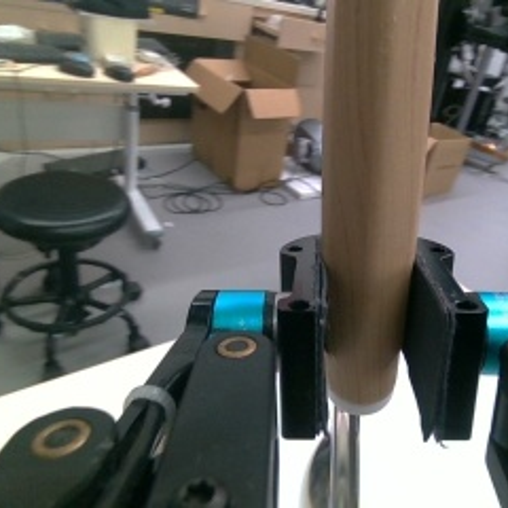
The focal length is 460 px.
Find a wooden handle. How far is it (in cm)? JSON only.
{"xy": [382, 30], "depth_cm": 7.7}
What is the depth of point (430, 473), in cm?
45.4
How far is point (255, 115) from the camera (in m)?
2.075
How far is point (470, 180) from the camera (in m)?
3.232
